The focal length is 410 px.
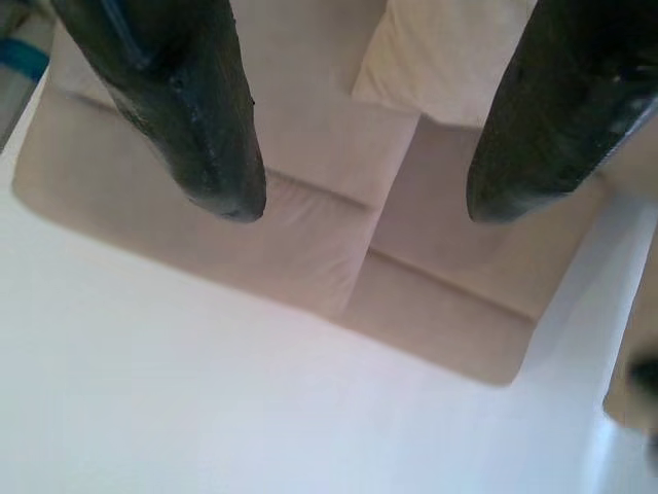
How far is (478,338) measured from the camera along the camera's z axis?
0.913m

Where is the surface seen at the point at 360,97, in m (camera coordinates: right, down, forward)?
(0.045, -0.219, 0.587)

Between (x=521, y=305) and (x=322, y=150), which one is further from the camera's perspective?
(x=521, y=305)

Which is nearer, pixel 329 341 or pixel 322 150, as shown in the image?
pixel 322 150

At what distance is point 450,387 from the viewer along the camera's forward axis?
0.968 m

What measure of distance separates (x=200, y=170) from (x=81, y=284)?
0.982 m

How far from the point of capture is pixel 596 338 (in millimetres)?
1003

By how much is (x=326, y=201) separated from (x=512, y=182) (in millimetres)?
568

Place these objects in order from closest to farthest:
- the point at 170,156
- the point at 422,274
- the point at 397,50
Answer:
the point at 170,156, the point at 397,50, the point at 422,274

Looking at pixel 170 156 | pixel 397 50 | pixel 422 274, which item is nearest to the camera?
pixel 170 156

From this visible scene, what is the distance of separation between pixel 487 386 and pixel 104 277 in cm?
92.3

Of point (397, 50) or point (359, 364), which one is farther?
point (359, 364)

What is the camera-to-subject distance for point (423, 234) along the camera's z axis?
88.9 cm

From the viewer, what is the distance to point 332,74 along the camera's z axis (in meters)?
0.579

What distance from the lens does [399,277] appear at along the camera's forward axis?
898 millimetres

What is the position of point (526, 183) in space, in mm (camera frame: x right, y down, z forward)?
(39, -13, 80)

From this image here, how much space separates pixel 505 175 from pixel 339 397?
91.5 centimetres

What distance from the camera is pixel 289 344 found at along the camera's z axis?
36.71 inches

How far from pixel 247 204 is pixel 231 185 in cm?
1.2

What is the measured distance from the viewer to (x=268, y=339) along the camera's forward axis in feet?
3.045

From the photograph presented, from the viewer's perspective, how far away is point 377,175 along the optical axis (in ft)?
2.085

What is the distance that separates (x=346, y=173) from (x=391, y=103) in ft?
0.390

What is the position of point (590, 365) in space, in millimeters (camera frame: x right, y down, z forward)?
(647, 286, 1005)
